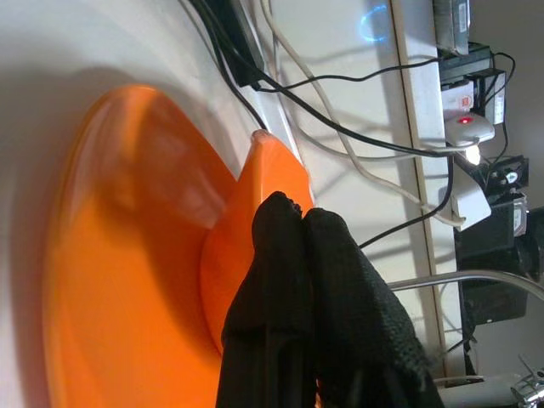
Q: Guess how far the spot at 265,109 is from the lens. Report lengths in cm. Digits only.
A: 46.1
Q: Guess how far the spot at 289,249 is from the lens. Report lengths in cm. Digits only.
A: 7.3
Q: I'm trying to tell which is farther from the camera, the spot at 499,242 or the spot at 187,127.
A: spot at 499,242
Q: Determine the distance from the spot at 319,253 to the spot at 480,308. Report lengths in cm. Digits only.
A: 80.1
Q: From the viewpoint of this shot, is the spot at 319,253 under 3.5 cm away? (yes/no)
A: No
